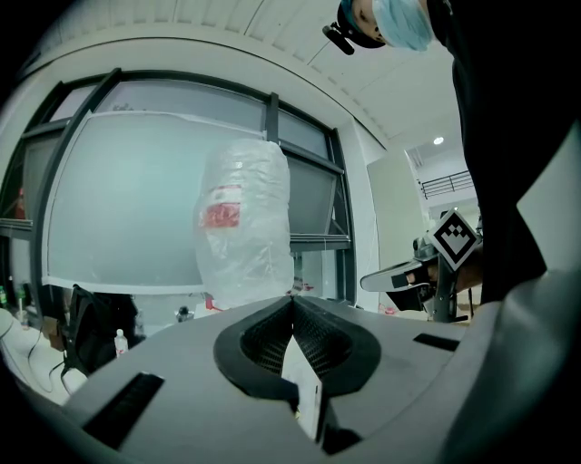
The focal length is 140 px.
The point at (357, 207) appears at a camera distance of 61.9 inches.
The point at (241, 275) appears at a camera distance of 11.2 inches.
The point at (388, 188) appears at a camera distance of 49.1 inches.
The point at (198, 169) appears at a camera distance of 33.8 inches.
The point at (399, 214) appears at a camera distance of 45.2 inches.
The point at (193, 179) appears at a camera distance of 33.1 inches.
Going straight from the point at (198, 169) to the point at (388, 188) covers 70.0 inches.
